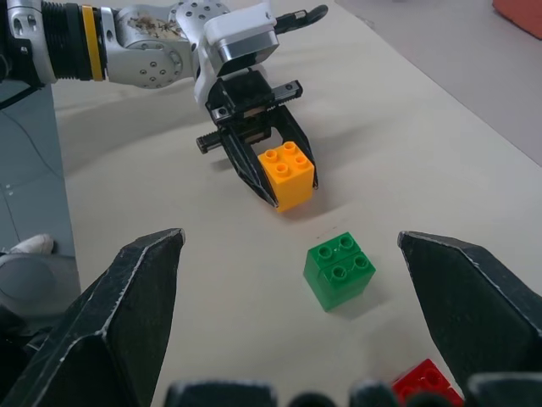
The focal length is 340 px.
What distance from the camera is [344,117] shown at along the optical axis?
332 millimetres

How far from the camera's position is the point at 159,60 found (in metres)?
0.280

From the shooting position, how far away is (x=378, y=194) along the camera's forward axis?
276mm

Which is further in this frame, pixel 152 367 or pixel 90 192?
pixel 90 192

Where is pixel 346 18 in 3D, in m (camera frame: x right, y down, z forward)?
(0.106, -0.253, 0.453)

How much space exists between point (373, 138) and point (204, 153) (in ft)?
0.510

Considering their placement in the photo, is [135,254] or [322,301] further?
[322,301]

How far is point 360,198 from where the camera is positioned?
0.897ft

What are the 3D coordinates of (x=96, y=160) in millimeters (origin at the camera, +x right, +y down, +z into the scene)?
(-155, -40, 302)

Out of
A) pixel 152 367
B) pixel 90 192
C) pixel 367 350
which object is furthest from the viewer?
pixel 90 192

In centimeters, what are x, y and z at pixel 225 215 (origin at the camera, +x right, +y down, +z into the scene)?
(-3.4, 0.9, 26.4)

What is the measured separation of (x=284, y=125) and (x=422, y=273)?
0.665 feet

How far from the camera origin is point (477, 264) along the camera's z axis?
7.1 cm

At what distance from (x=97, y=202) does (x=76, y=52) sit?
0.388ft

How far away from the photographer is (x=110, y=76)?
0.914ft

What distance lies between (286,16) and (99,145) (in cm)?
20.5

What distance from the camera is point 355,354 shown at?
0.674 feet

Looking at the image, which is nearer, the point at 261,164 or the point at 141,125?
the point at 261,164

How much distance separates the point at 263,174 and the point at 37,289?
30.8cm

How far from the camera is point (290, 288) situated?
0.755 ft

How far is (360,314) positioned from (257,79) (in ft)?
0.612

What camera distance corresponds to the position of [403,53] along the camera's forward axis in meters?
0.404

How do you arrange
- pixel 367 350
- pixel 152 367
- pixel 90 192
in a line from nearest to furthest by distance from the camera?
pixel 152 367
pixel 367 350
pixel 90 192
